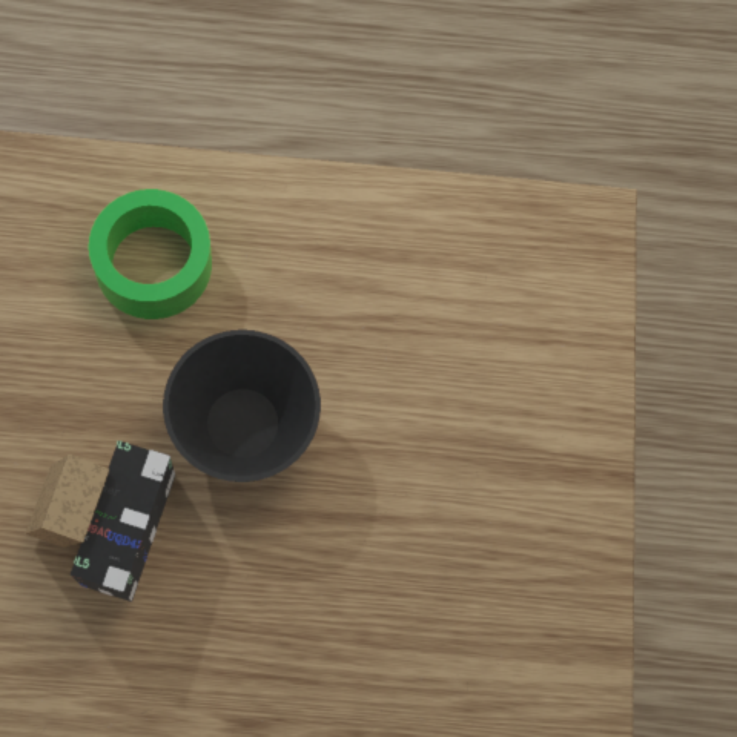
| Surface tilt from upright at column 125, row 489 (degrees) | 90 |
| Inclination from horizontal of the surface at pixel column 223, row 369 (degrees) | 60 |
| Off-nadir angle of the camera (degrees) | 18 |
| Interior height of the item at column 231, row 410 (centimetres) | 6 |
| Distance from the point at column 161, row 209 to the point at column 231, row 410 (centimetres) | 19 |
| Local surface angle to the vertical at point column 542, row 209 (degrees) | 90 |
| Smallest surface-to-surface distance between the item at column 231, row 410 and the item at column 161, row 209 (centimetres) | 6 |
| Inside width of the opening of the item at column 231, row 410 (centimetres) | 12 |
